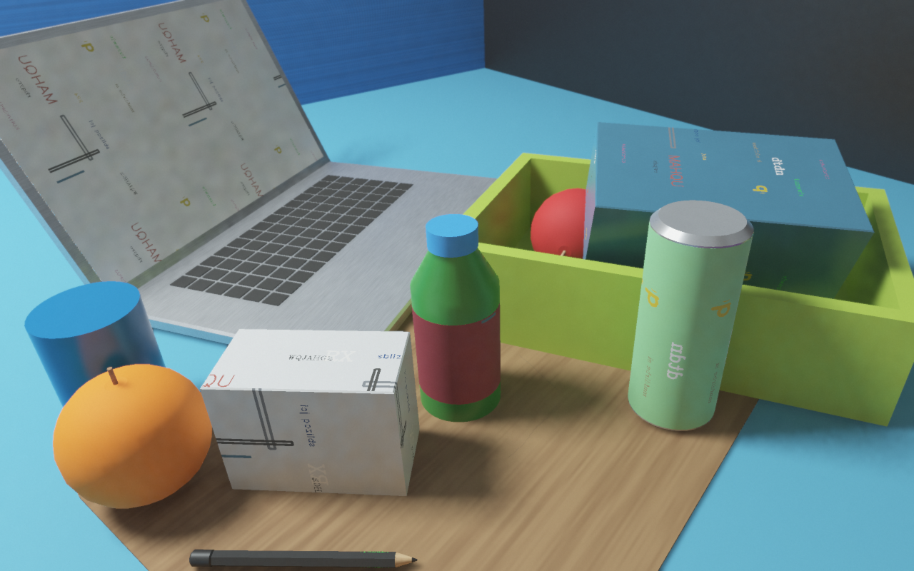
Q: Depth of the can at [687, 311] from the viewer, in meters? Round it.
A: 0.34 m
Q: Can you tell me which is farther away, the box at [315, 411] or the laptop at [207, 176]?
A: the laptop
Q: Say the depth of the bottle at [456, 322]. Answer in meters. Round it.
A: 0.37 m
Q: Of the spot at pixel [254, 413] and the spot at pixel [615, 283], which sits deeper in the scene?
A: the spot at pixel [615, 283]
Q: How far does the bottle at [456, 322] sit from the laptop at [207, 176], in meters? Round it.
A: 0.39 m
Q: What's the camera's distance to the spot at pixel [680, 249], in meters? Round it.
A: 0.33 m
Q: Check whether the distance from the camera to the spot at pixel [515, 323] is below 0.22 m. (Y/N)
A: N
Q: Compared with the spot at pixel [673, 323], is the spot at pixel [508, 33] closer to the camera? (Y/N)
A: N
